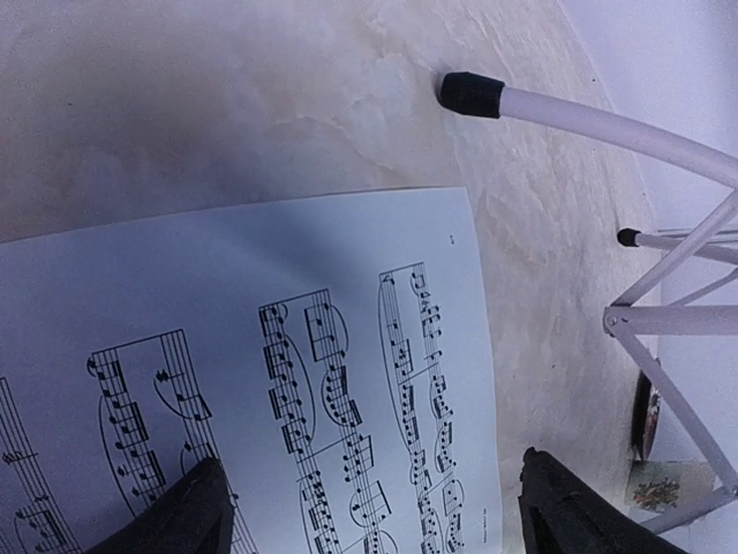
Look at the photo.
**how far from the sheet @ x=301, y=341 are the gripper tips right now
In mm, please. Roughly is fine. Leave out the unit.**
45

